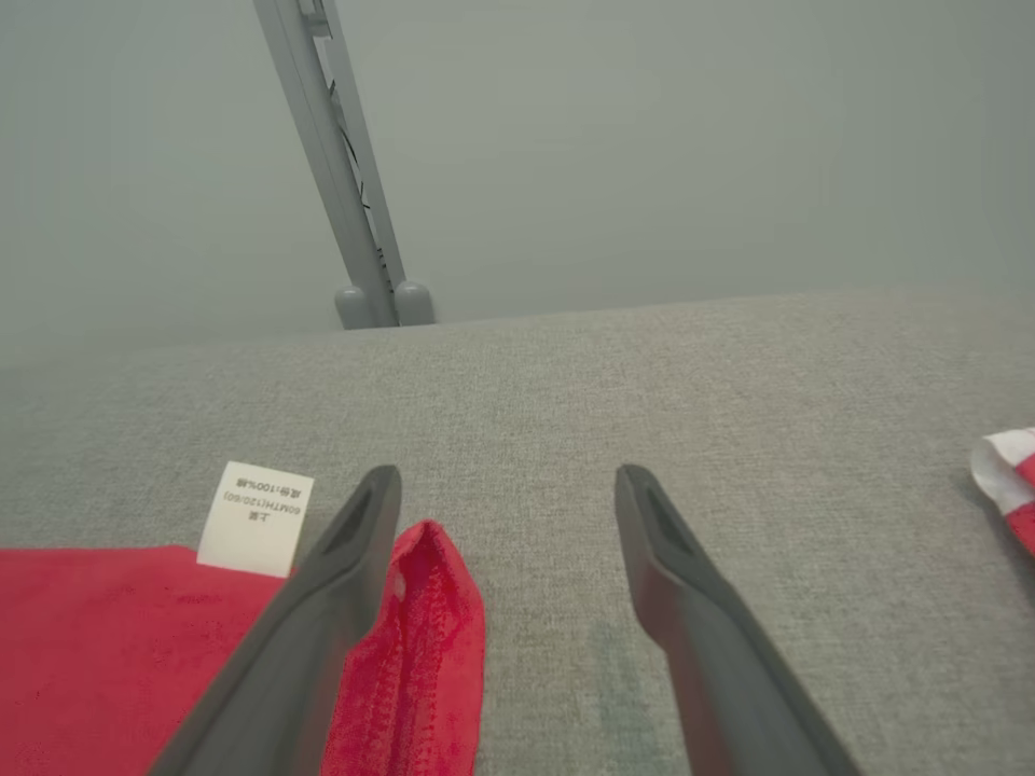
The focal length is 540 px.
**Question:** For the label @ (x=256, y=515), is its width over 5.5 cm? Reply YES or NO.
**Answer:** NO

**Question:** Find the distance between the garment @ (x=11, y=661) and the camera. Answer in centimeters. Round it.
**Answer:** 14 cm

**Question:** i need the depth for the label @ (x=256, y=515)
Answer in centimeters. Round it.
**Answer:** 15 cm

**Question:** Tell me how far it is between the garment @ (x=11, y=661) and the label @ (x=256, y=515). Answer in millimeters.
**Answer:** 77 mm

